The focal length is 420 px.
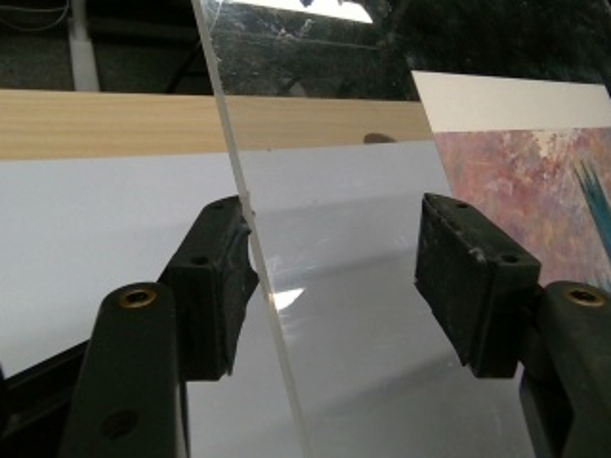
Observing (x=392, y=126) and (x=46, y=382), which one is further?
(x=392, y=126)

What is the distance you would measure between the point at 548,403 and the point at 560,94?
0.488ft

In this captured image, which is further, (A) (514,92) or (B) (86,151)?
(B) (86,151)

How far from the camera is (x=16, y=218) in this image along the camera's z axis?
0.745ft

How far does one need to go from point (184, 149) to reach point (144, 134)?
0.111ft

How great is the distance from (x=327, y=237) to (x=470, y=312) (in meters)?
0.039

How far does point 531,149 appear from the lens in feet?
0.510

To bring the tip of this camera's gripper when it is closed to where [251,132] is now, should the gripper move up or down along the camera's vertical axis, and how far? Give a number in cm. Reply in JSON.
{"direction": "up", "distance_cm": 2.6}

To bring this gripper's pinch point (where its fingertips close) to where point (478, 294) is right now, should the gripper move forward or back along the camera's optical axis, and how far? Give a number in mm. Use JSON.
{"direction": "back", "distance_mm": 33}

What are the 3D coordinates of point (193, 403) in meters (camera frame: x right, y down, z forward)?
(-0.053, 0.083, 0.195)

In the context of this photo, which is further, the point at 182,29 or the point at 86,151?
the point at 182,29

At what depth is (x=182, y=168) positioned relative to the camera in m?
0.293

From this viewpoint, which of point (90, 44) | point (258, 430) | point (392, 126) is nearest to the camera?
point (392, 126)

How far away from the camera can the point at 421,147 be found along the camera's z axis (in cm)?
12.8

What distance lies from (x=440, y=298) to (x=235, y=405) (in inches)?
5.64

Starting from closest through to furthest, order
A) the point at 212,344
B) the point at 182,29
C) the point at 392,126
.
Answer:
the point at 212,344
the point at 392,126
the point at 182,29

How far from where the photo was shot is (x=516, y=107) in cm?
15.7

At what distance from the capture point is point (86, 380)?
5.4cm

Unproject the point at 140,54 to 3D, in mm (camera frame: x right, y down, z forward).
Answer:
(-599, -634, 1499)

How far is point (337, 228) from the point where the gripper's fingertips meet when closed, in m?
0.006

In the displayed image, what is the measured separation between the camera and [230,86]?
10.3 cm

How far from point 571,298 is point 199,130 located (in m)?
0.326

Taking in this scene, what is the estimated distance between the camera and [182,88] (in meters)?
1.330

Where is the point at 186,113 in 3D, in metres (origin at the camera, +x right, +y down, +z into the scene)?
(-0.104, -0.100, 0.360)

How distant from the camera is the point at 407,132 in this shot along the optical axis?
5.01 inches

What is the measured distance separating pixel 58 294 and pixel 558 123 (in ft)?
0.796

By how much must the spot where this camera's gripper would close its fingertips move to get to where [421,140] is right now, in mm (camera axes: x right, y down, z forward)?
(26, -30, 18)
